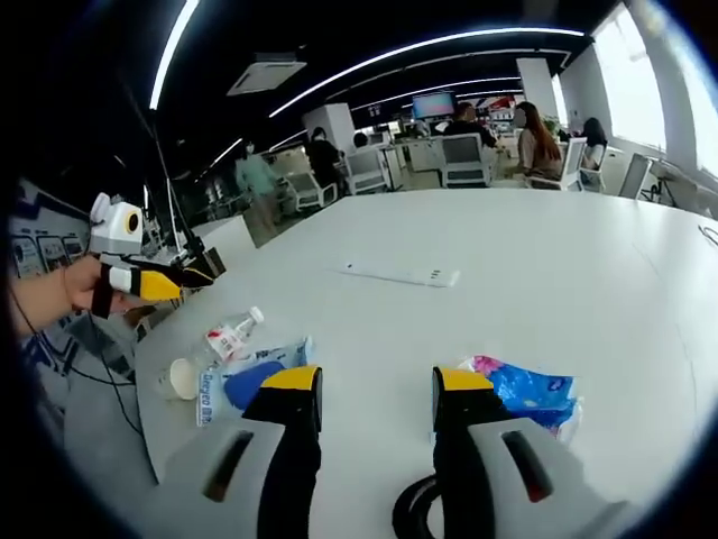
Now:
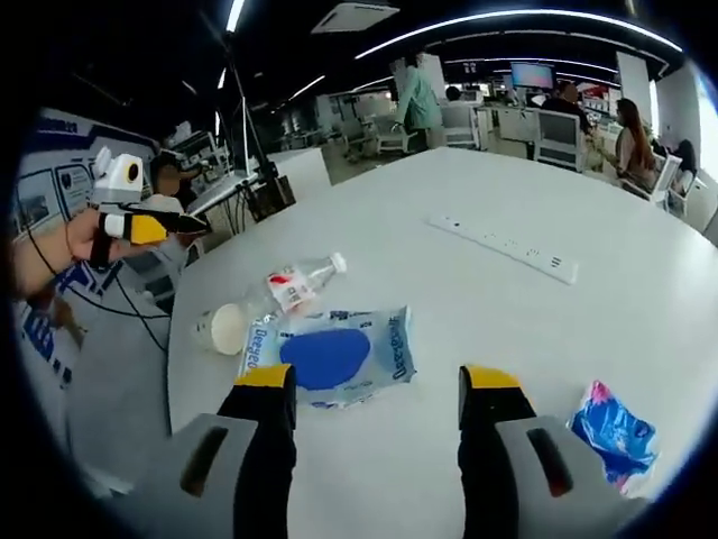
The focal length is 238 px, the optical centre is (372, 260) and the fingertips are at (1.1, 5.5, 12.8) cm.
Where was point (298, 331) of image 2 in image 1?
[235, 371]
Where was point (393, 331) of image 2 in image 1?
[299, 357]
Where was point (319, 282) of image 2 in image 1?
[243, 332]
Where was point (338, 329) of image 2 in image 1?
[262, 364]
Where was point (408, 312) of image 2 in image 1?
[310, 340]
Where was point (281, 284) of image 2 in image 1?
[215, 337]
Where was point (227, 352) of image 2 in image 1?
[186, 396]
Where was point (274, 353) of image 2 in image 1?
[219, 390]
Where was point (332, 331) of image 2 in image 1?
[259, 366]
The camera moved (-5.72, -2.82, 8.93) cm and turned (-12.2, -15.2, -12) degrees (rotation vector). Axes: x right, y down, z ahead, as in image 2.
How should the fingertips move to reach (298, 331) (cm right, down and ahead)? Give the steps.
Same point in image 1: (235, 371)
Lens distortion: too large to triangulate
Estimated depth ≈ 28.8 cm
Right of the camera ≈ -9.6 cm
Down from the camera ≈ 9.2 cm
From the fingertips = (right, down, depth) − fingertips = (-9.6, 9.2, 28.8) − (1.1, 5.5, 12.8) = (-10.7, 3.7, 16.0) cm
If I closed now, would that point be between the fingertips? no
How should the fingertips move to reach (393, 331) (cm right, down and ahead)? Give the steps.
Same point in image 1: (299, 357)
Lens distortion: too large to triangulate
Estimated depth ≈ 25.5 cm
Right of the camera ≈ 2.2 cm
Down from the camera ≈ 7.9 cm
From the fingertips = (right, down, depth) − fingertips = (2.2, 7.9, 25.5) − (1.1, 5.5, 12.8) = (1.1, 2.4, 12.7) cm
If I closed now, would that point be between the fingertips? no
